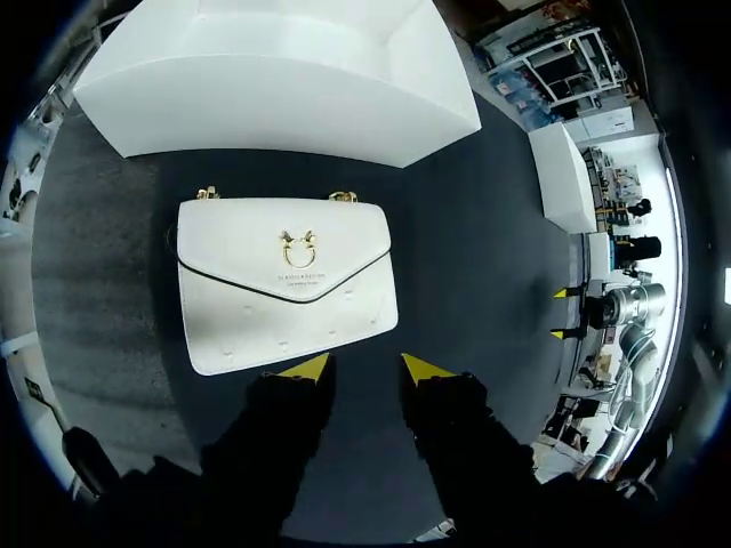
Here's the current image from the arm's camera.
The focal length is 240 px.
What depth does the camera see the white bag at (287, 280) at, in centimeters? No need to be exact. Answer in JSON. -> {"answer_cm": 18}
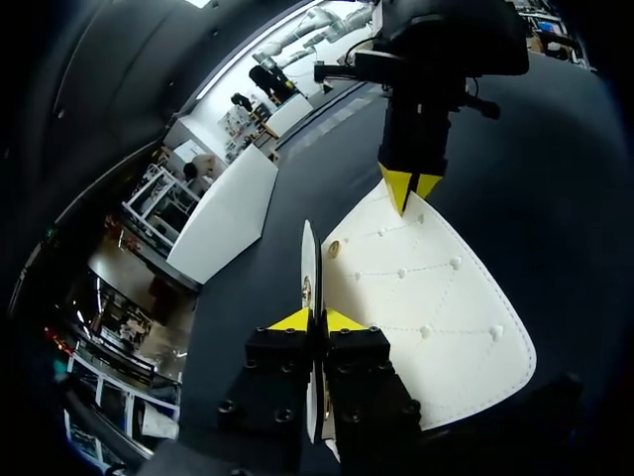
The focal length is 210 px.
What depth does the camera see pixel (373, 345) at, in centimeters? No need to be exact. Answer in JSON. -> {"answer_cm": 7}
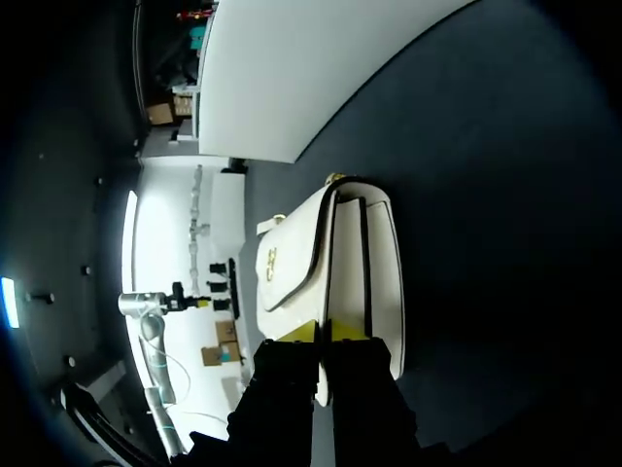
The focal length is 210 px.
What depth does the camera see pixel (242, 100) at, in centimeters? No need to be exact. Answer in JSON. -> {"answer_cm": 16}
